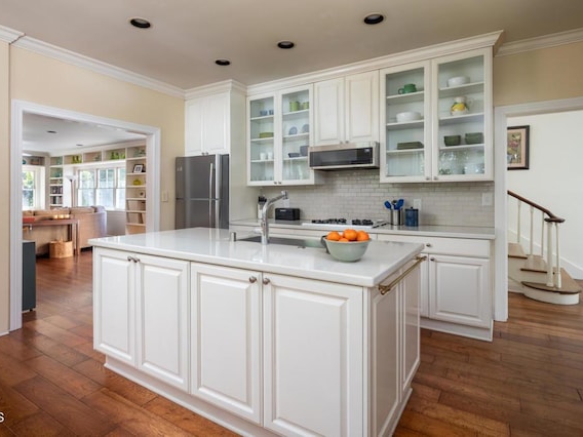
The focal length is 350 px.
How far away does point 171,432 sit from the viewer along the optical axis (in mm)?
1749

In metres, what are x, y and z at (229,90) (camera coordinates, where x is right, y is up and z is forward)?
(-0.74, 1.53, 4.23)

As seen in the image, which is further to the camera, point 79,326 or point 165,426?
point 79,326

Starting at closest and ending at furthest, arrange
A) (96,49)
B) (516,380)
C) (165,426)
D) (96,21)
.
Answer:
(165,426)
(516,380)
(96,21)
(96,49)

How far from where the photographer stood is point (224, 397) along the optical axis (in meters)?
1.72

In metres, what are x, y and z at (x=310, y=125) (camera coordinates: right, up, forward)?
(0.22, 1.05, 4.02)

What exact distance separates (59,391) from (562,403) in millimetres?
2925

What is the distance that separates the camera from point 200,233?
8.70 feet

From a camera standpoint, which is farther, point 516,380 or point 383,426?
point 516,380

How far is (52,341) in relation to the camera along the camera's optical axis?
2.83m

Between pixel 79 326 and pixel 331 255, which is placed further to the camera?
pixel 79 326

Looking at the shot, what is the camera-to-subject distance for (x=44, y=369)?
2359mm

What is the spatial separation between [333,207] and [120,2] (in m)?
2.82

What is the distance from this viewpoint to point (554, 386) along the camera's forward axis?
86.7 inches

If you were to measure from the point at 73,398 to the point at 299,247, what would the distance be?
157cm

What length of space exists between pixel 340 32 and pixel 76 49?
8.03ft

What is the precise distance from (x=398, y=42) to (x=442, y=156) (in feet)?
3.70

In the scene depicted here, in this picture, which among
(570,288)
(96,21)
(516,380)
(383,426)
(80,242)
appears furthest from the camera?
(80,242)

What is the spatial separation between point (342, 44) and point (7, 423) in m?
3.55

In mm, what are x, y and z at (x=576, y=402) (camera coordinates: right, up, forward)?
(1621, -1049, 2025)

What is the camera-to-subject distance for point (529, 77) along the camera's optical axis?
10.5 feet

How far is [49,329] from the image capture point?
307 centimetres

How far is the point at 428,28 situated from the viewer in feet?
9.54
